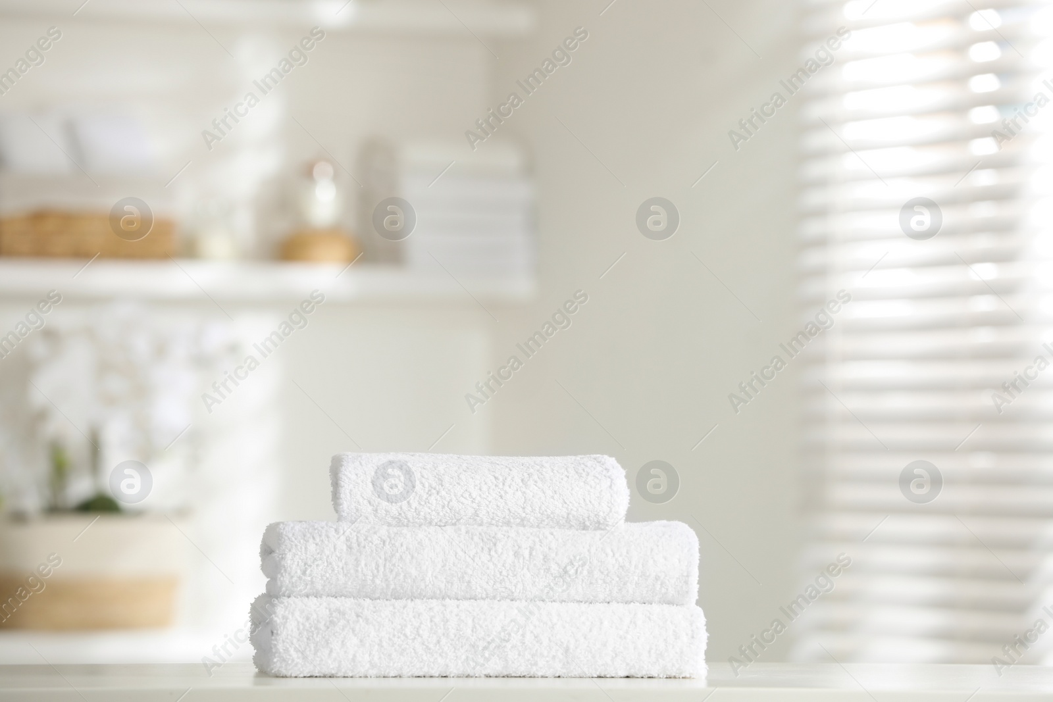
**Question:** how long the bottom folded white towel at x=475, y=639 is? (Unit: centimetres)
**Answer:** 32.6 cm.

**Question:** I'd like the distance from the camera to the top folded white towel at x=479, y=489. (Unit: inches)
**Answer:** 46.0 in.

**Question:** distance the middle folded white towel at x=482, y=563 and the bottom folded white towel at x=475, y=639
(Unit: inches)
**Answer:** 2.1 in.

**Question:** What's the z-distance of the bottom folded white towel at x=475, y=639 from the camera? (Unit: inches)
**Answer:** 44.7 in.

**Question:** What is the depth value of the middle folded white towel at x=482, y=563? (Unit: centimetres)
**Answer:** 114.5 cm.

